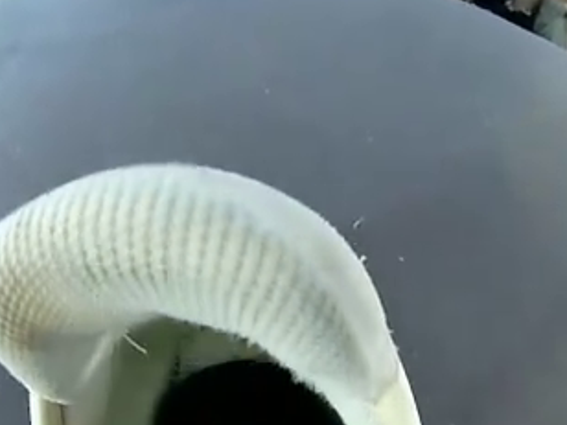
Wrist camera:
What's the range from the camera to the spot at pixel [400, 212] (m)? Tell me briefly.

About 0.165 metres from the camera.

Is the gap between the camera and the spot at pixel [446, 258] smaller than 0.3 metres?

Yes.

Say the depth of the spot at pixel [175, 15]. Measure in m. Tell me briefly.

The camera is 0.236 metres from the spot at pixel [175, 15].

